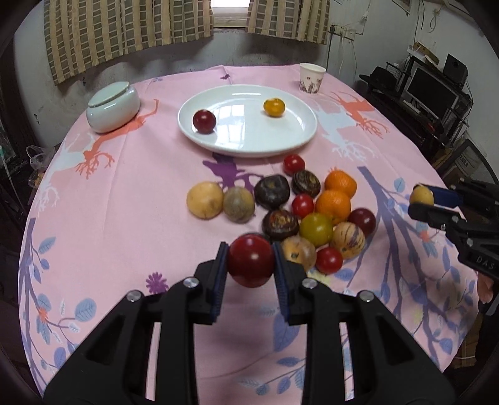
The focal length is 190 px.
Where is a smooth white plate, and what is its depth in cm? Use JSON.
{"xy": [245, 131], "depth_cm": 32.7}
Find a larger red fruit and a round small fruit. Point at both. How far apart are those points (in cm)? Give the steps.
Larger red fruit: at (250, 258), depth ≈ 10.0 cm
Round small fruit: at (205, 197), depth ≈ 21.2 cm
Offset in the image plane ≈ 6.0 cm
Depth offset = 21.2 − 10.0 = 11.2 cm
Straight-line distance = √(offset in the image plane² + depth offset²) = √(6.0² + 11.2²) = 12.7 cm
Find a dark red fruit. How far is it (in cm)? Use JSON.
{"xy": [203, 120], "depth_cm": 29.1}
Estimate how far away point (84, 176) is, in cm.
24.6
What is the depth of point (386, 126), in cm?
38.4
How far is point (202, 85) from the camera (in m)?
0.439
